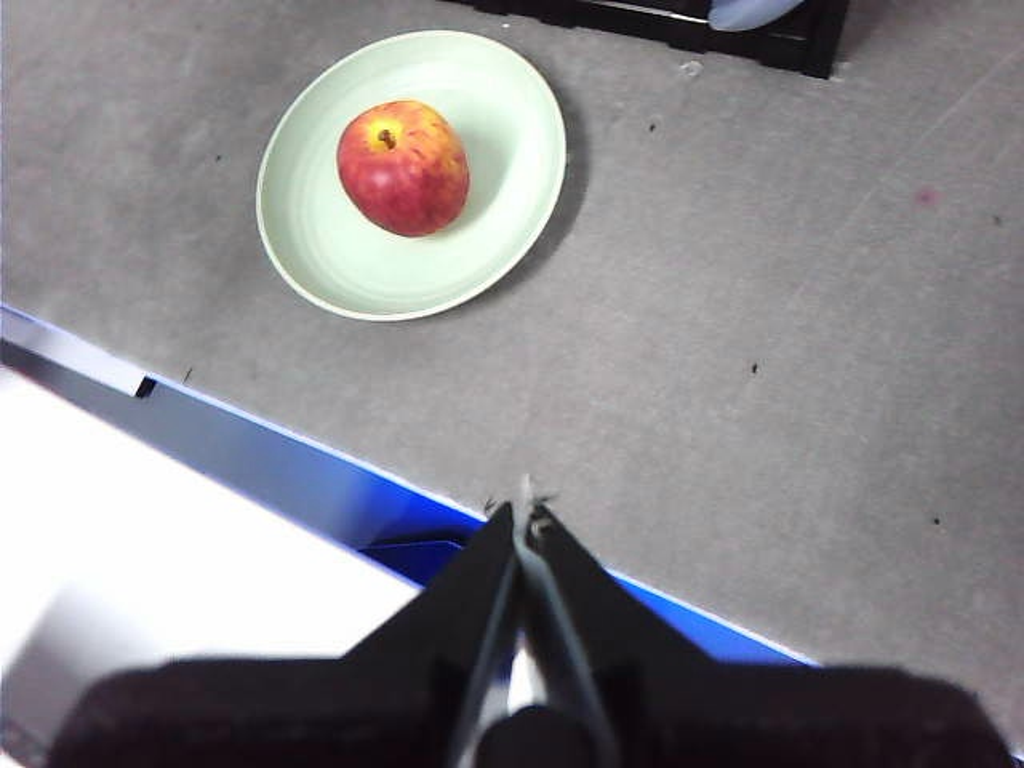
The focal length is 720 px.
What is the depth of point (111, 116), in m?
0.540
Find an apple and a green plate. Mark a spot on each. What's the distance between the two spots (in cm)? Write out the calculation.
Apple: at (404, 168), depth: about 39.3 cm
Green plate: at (357, 271), depth: about 45.4 cm
Difference in the image plane: about 6.1 cm
Depth difference = 45.4 - 39.3 = 6.1 cm
Straight-line distance = sqrt(difference in the image plane^2 + depth difference^2) = sqrt(6.1^2 + 6.1^2) = 8.6 cm
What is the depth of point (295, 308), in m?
0.462
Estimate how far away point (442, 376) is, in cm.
42.8
